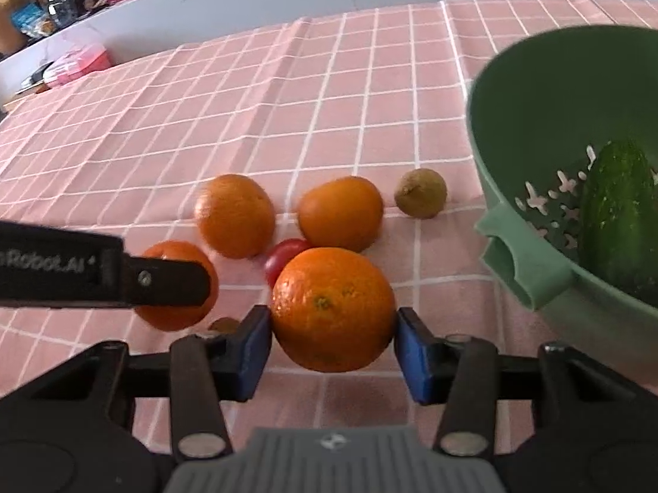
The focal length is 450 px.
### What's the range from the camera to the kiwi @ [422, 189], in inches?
8.9 in

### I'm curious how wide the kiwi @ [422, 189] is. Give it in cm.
2.7 cm

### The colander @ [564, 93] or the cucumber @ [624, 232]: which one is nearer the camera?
The cucumber

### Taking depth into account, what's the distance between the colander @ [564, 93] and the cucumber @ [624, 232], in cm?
11.8 cm

